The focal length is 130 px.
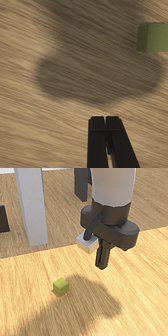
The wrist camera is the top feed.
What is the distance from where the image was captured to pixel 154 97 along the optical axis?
0.191 m

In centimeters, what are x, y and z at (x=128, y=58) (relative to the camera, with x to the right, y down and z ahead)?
(6.0, -3.5, 17.6)

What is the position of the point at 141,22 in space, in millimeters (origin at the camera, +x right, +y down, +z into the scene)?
(73, -77, 164)

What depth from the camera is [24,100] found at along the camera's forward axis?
0.194 metres

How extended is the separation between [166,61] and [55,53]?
151 millimetres

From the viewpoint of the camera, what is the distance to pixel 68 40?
171 millimetres

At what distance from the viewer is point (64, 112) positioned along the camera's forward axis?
19.9 cm

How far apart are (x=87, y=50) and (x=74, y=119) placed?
10.1cm

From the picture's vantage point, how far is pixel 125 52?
0.174 m

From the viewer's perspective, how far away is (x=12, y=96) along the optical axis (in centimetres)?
19.2

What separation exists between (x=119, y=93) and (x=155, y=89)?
0.177 feet

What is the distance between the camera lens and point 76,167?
0.746ft

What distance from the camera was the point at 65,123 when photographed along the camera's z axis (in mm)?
204

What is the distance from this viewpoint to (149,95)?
0.190m

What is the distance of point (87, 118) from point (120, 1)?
162 millimetres

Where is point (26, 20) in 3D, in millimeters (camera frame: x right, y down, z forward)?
(-68, -76, 165)
